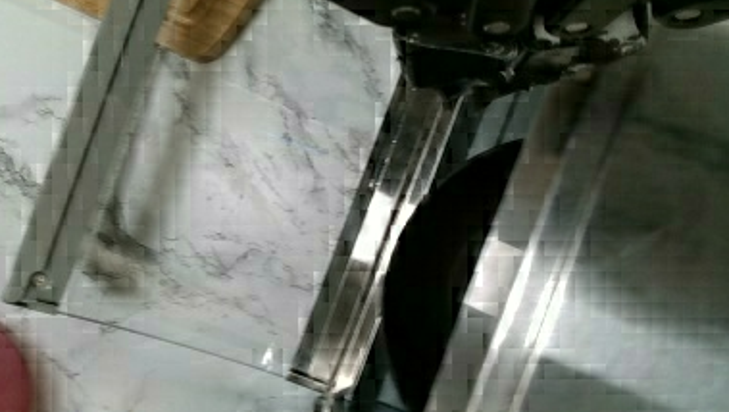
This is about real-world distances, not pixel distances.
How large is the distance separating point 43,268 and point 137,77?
0.108m

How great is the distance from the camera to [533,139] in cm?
17.8

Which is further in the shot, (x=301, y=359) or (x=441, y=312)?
(x=301, y=359)

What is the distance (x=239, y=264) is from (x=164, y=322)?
0.197 ft

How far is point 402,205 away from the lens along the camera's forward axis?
0.325 m

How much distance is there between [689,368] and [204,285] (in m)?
0.283

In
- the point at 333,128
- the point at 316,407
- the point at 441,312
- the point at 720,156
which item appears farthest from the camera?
the point at 333,128

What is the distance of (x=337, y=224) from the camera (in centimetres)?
37.2

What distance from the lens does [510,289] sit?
17.3 centimetres

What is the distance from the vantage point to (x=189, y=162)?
0.375 m

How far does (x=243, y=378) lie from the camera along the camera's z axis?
1.232 ft

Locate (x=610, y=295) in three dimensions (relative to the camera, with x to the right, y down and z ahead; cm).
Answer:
(7.0, 2.5, 16.9)

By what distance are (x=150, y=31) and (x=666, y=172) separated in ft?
0.830

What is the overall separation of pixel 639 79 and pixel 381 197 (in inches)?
7.03

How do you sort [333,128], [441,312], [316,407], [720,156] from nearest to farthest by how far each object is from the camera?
[720,156], [441,312], [316,407], [333,128]

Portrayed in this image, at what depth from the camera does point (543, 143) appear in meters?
0.176

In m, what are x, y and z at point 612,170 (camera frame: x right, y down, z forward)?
(0.071, -0.010, 0.170)

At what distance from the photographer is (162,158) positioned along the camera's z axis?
1.233ft

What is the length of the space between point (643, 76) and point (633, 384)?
8.7cm

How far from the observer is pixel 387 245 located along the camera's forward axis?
0.327m

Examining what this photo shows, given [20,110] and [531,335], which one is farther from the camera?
[20,110]

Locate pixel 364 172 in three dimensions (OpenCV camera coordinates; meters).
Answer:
(0.000, -0.019, 0.339)

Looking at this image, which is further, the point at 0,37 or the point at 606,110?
the point at 0,37
